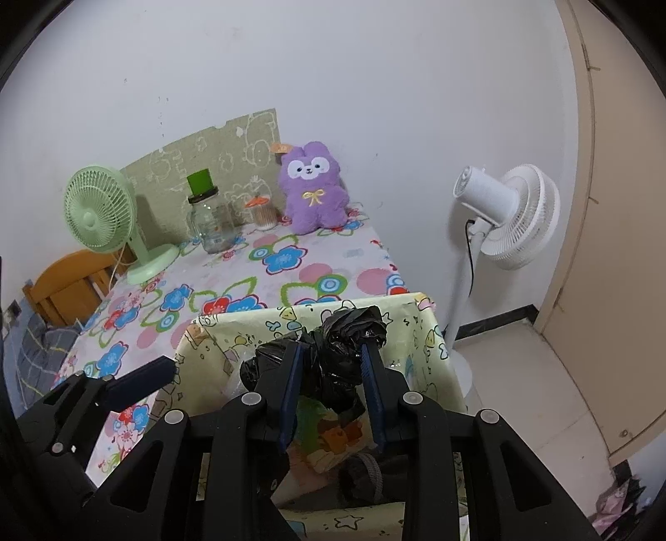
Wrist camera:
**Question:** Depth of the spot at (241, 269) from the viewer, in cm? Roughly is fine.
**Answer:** Depth: 46 centimeters.

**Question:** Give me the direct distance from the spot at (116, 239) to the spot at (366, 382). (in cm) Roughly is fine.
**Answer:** Estimated: 60 centimeters.

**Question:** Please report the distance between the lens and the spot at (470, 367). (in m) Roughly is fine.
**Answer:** Depth: 0.96 meters.

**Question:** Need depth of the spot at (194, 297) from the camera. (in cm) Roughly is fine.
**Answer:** That's 41 centimeters.

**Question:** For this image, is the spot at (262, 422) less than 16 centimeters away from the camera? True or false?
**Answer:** True

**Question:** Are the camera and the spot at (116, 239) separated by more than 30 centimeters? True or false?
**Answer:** True

